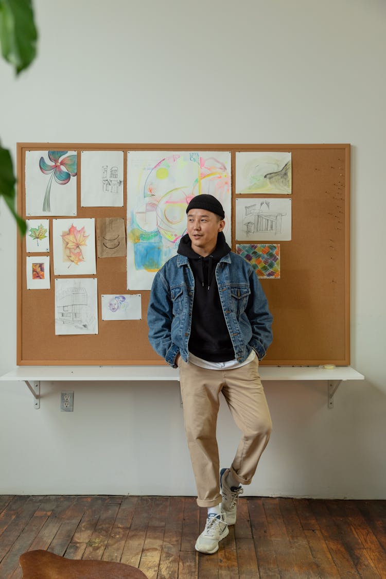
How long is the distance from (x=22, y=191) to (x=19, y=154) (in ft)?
0.70

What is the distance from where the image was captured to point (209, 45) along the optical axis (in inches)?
110

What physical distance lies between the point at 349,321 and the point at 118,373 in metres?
1.35

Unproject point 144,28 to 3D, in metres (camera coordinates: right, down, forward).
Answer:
(-0.27, -1.49, 2.80)

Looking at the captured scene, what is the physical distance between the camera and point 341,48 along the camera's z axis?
280 cm

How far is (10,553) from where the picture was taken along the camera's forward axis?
228 centimetres

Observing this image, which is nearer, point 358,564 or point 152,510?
point 358,564

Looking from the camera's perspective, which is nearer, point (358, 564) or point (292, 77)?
point (358, 564)

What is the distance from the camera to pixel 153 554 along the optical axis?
2275mm

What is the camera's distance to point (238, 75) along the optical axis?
9.21 ft

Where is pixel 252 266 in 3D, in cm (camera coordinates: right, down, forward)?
(34, -13, 280)

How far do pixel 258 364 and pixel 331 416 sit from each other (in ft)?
1.83

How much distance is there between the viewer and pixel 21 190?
2.83 meters

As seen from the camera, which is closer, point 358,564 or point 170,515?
point 358,564

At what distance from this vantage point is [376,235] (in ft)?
9.33

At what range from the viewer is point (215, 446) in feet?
8.07

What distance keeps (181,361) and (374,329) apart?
1189 mm

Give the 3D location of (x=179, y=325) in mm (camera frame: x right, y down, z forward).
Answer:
(-65, 180, 2459)

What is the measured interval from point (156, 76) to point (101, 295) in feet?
4.21

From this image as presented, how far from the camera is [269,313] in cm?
261

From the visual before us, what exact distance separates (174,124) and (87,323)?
1243 millimetres
